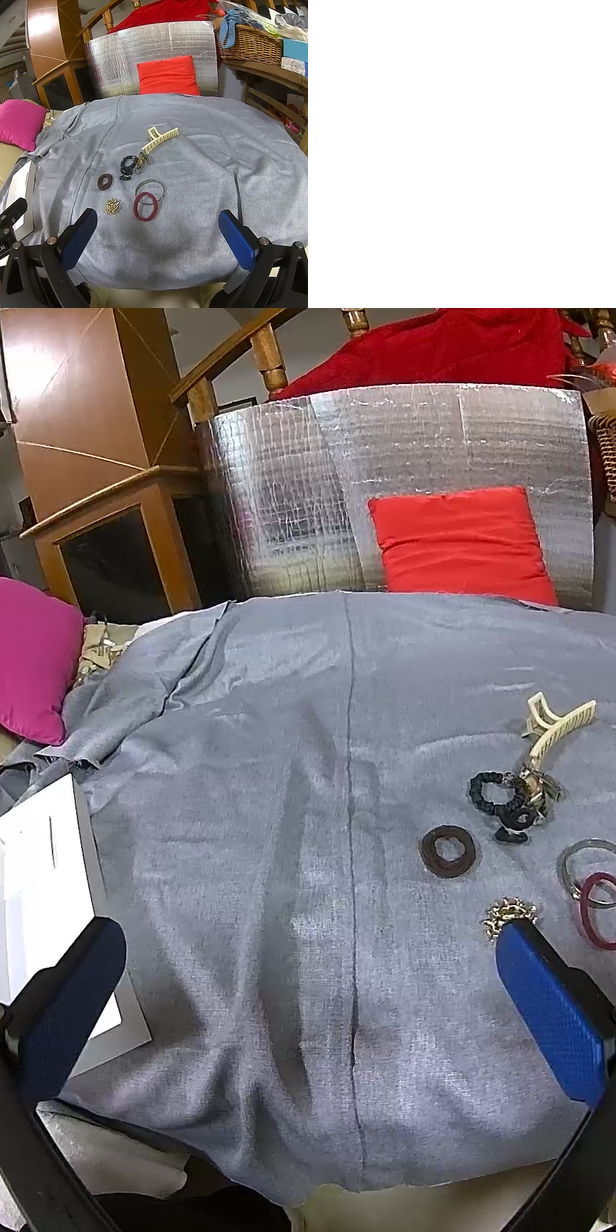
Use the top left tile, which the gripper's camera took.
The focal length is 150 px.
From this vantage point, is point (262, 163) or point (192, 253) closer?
point (192, 253)

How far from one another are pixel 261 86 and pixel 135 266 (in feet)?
4.08

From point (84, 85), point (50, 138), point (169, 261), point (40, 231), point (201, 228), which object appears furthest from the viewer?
point (84, 85)

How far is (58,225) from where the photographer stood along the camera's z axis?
0.27 m

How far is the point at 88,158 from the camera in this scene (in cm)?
45.8

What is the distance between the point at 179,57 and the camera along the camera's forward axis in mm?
890

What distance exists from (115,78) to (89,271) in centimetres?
122.3

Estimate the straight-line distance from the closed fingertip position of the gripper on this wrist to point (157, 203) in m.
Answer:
0.17

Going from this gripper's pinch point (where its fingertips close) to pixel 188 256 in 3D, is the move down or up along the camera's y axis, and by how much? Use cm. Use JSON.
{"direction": "down", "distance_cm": 12.3}

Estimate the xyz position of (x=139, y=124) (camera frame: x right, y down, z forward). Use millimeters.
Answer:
(-60, -125, 602)

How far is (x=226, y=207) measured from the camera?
246mm

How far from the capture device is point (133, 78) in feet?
3.47

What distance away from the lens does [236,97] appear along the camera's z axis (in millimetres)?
1029

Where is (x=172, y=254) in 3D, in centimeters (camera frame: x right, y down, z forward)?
(3.0, 17.0, 20.7)

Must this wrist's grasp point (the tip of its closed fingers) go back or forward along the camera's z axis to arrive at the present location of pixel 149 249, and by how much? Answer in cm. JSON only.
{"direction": "forward", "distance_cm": 9.3}

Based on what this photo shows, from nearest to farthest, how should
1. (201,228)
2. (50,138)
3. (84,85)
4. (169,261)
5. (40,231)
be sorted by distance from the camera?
(169,261)
(201,228)
(40,231)
(50,138)
(84,85)

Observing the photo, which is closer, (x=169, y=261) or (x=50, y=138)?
(x=169, y=261)

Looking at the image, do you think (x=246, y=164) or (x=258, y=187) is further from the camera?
(x=246, y=164)

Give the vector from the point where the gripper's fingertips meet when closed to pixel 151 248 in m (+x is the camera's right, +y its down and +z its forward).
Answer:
(-0.009, 0.118, 0.093)

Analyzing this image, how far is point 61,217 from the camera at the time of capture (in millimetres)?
288

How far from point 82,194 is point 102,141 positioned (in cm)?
25.5

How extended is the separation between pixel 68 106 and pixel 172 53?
0.90 meters

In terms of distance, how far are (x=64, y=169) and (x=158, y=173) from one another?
12.98 inches

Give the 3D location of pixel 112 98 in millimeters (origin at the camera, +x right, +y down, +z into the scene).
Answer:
(-243, -332, 806)

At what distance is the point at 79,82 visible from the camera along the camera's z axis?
3.074 feet

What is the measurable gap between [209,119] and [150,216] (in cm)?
42.7

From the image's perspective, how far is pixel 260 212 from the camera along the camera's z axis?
209mm
